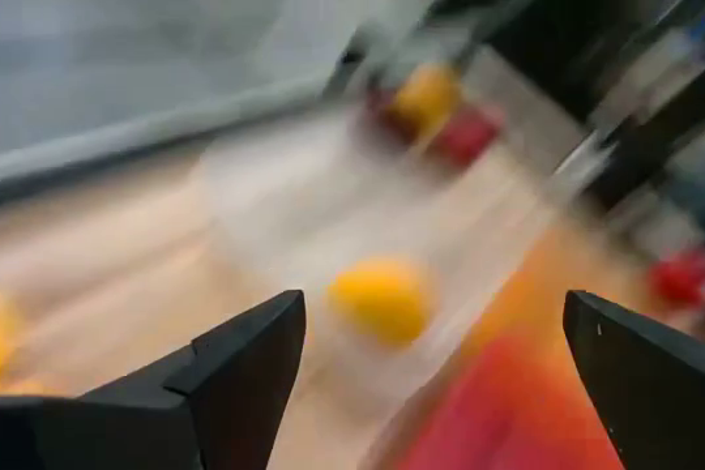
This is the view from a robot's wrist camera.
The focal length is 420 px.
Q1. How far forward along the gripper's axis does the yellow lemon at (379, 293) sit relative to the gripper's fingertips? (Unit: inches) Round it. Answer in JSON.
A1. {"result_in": 8}

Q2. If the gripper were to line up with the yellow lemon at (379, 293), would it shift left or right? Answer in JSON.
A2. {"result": "left"}

